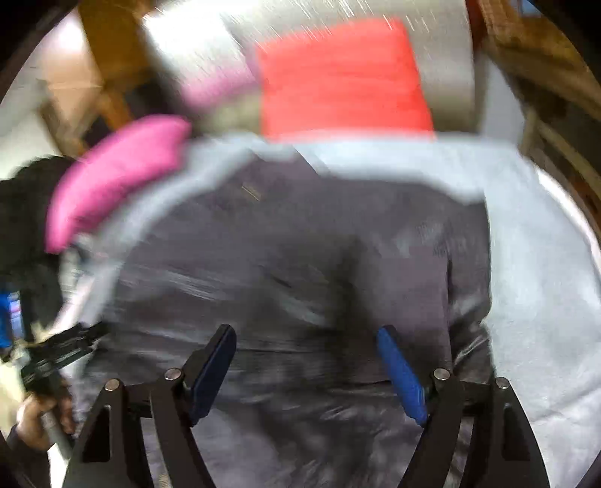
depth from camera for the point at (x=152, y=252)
about 28.3 cm
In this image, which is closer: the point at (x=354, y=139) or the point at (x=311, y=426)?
the point at (x=311, y=426)
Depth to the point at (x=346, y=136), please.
about 37.6 cm
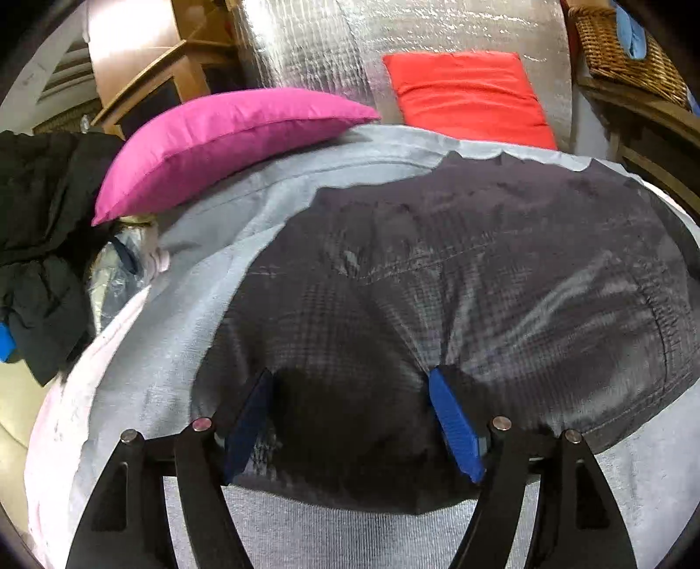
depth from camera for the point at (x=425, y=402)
about 9.9 cm
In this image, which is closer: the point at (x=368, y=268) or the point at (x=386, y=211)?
the point at (x=368, y=268)
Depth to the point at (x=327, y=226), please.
about 19.9 cm
